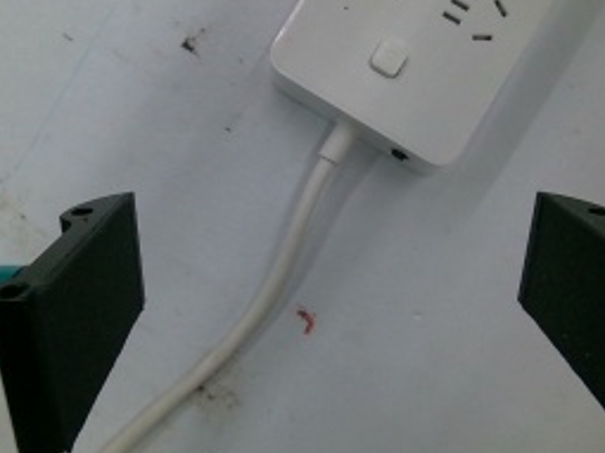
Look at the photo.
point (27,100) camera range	24 cm.
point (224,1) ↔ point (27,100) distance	10 cm.
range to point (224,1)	23 cm.
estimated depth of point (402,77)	20 cm.
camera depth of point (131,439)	23 cm.
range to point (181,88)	23 cm.
